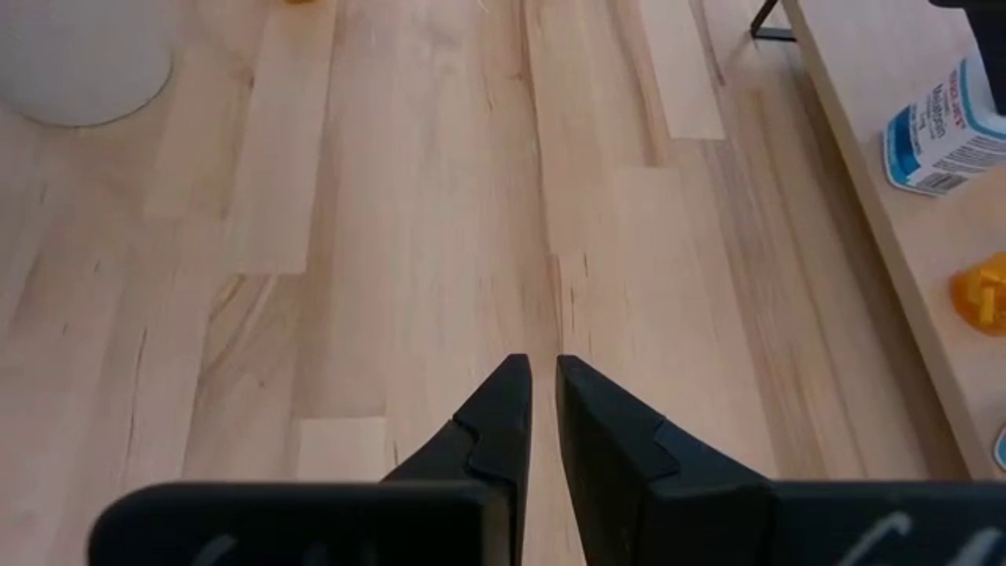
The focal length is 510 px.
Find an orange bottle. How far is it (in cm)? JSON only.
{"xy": [980, 282], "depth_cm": 26.2}
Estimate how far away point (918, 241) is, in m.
0.28
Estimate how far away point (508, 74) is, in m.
0.36
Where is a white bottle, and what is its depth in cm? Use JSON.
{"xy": [945, 135], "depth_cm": 26.4}
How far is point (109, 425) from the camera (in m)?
0.24
